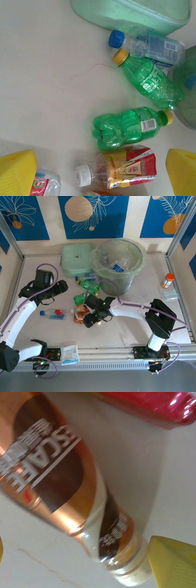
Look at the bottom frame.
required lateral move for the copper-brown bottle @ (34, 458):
Left
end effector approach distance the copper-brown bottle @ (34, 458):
0.7 cm
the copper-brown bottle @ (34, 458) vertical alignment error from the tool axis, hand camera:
Up: 4.5 cm
